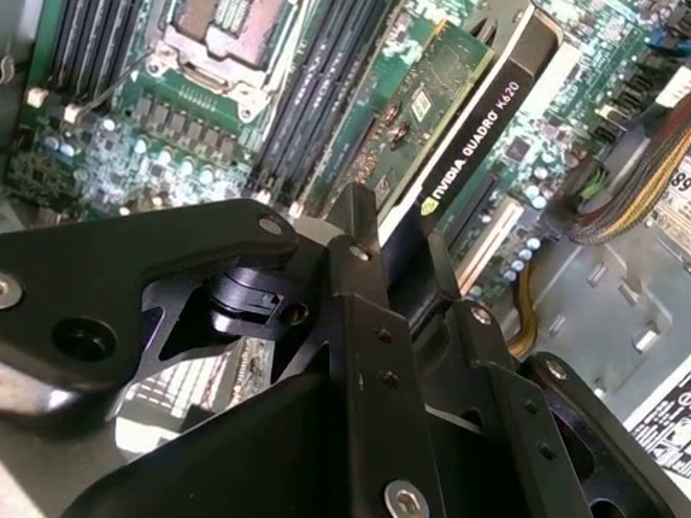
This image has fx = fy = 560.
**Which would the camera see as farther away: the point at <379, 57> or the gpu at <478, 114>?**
the point at <379, 57>

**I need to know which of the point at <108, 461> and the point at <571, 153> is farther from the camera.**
the point at <571, 153>

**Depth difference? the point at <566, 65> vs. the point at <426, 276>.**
~17.2 cm

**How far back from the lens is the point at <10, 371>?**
~6.2 cm

